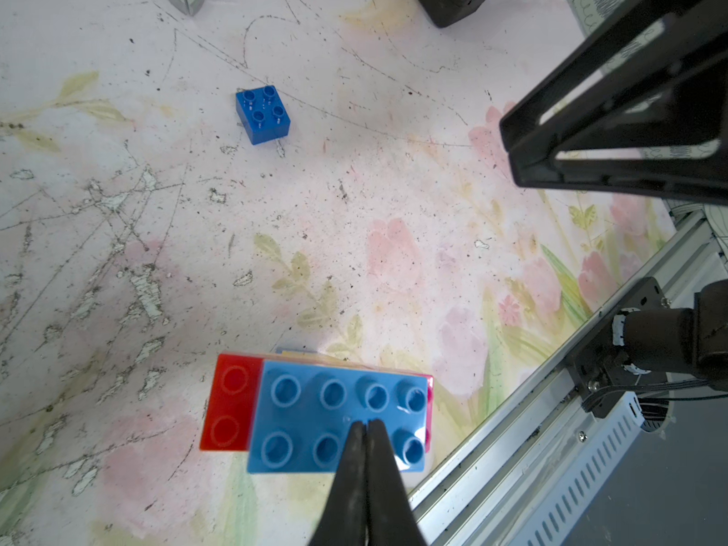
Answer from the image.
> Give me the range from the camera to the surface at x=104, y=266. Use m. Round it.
~0.20 meters
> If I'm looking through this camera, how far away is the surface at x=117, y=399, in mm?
~196 millimeters
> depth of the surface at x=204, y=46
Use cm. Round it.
~25 centimeters
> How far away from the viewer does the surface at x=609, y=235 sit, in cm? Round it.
~40 centimeters
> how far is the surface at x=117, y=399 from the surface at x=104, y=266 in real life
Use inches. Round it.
~3 inches
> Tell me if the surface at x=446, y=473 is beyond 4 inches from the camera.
yes
